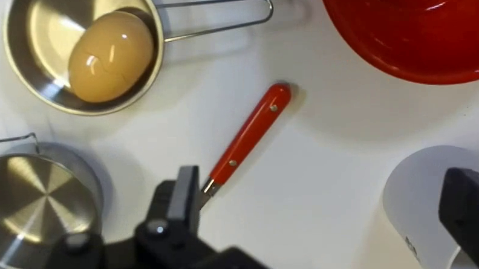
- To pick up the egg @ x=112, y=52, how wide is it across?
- I'd put it at 42 mm.
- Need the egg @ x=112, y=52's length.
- Around 63 mm long.
